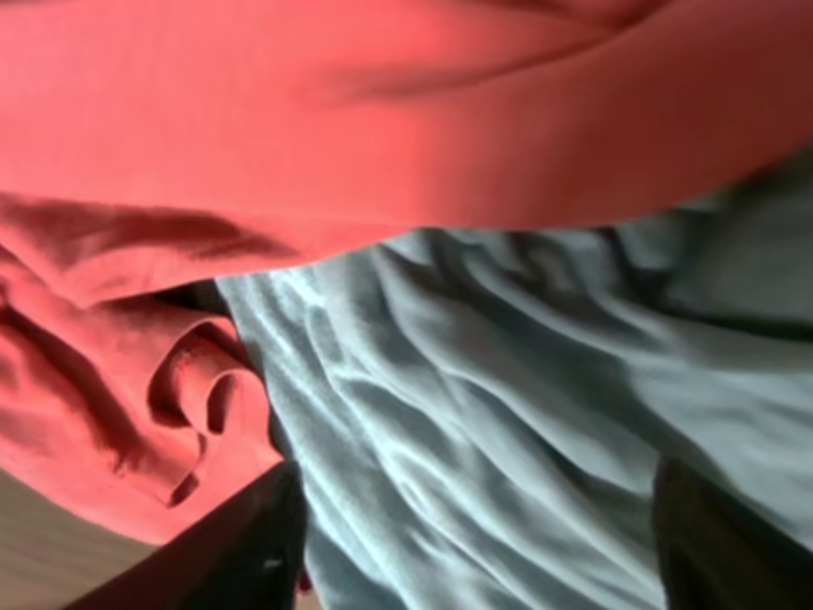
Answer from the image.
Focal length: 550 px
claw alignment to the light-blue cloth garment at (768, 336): 0.063 m right; 0.016 m up
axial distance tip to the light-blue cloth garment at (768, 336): 0.033 m
